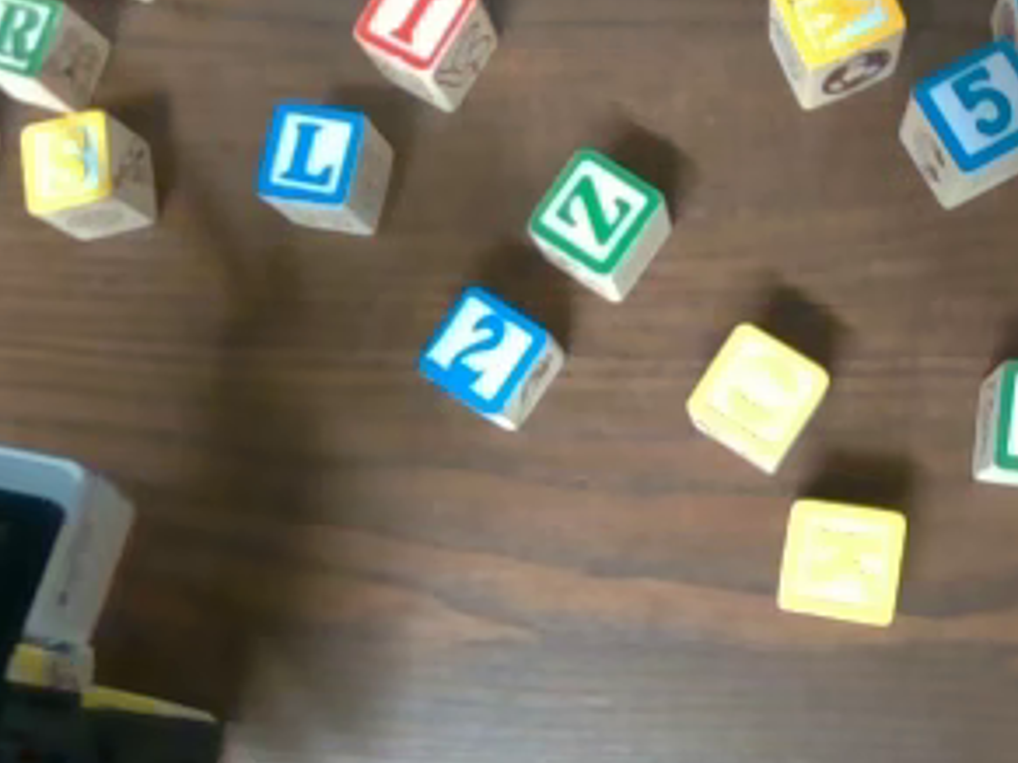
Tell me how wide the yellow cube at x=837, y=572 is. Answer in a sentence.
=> The estimated width of the yellow cube at x=837, y=572 is 31 mm.
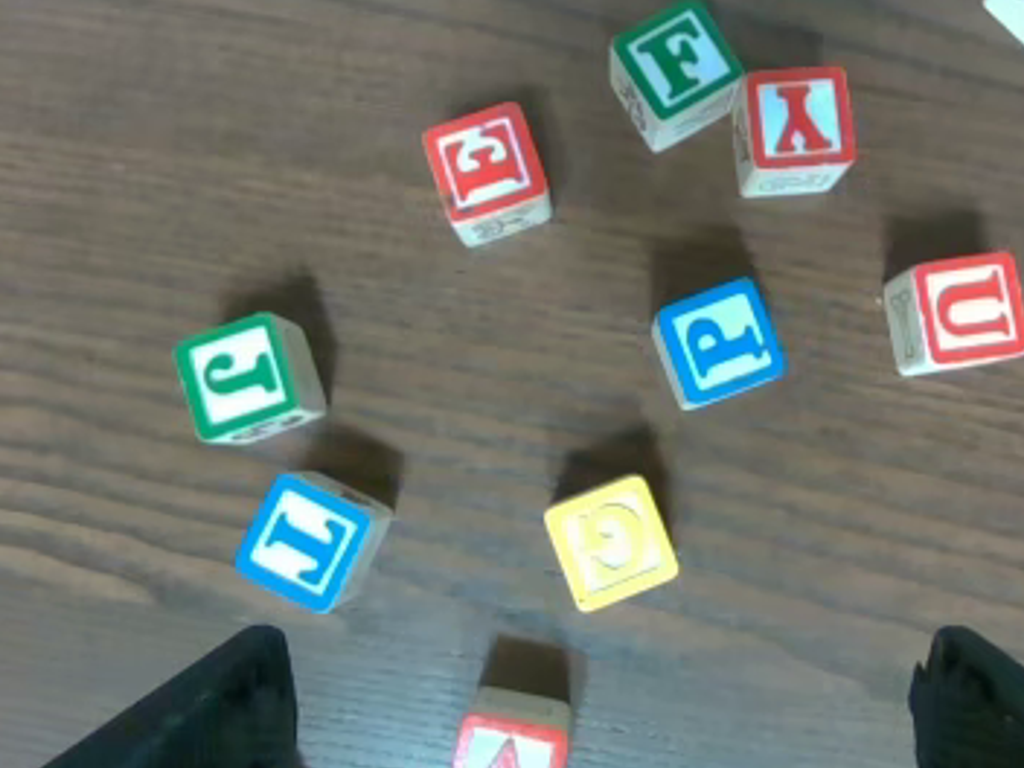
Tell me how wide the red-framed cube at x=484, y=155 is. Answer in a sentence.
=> The estimated width of the red-framed cube at x=484, y=155 is 30 mm.
